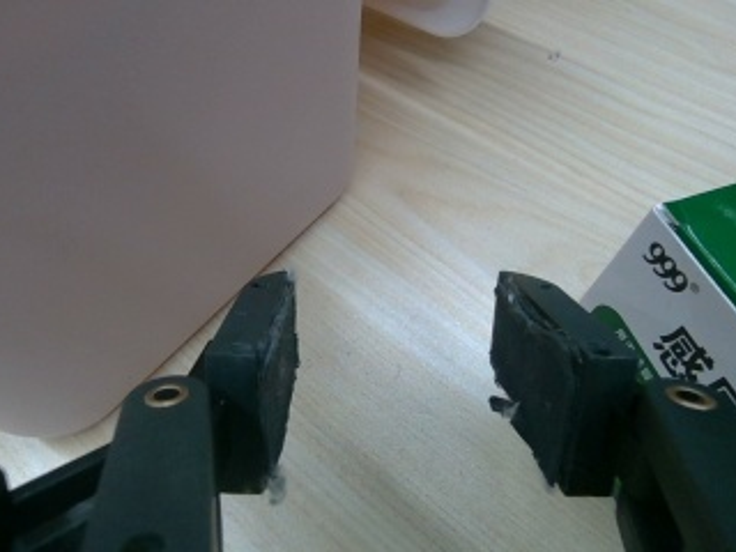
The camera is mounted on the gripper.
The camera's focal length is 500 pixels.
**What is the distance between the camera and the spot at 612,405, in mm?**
71 mm.

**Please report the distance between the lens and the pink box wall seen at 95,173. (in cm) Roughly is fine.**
10 cm.

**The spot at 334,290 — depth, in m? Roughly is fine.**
0.17 m.

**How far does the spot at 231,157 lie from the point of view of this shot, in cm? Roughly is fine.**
13 cm.

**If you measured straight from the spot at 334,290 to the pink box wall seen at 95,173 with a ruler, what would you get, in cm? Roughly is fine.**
9 cm.

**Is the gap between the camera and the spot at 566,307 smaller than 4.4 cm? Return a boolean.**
False

